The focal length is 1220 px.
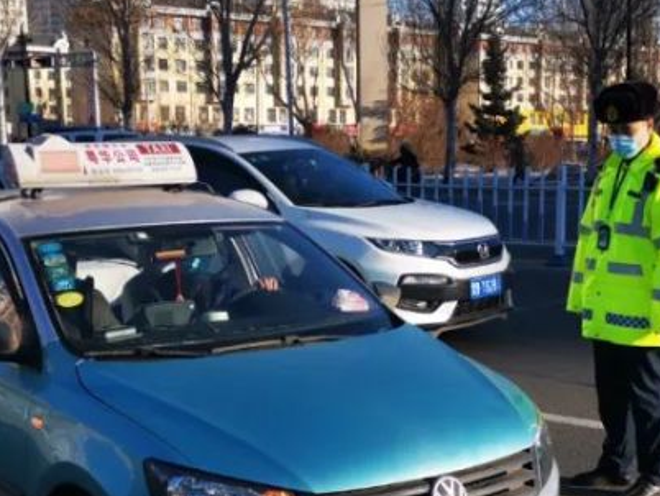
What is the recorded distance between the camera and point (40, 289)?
16.0ft

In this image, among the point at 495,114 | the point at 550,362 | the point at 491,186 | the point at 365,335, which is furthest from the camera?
the point at 495,114

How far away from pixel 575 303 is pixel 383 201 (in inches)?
193

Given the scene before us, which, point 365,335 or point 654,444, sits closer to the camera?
point 365,335

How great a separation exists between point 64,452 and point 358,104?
45.5 m

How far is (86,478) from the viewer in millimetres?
4052

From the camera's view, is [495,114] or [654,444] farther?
[495,114]

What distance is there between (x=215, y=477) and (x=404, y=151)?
1992cm

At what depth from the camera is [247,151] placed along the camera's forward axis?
36.8 feet

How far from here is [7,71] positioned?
44932mm

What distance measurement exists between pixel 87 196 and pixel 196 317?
48.2 inches

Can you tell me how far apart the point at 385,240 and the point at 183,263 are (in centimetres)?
472

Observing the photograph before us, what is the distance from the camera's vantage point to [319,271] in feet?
17.7

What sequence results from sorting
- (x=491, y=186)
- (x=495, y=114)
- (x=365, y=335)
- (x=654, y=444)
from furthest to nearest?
1. (x=495, y=114)
2. (x=491, y=186)
3. (x=654, y=444)
4. (x=365, y=335)

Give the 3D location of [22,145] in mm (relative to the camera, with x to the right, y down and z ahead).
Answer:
(-1484, -484, 6108)

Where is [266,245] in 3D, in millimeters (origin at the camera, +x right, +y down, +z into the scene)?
(-276, -6, 5458)

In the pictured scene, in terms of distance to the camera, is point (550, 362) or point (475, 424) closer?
point (475, 424)

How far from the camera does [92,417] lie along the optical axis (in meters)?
4.16

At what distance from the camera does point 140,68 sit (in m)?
32.2

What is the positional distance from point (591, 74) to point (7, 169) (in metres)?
23.1

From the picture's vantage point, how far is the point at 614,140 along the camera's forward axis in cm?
598

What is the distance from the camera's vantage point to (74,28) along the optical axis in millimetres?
35160

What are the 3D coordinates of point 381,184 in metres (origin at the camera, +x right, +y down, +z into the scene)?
(0.49, -0.58, 11.56)
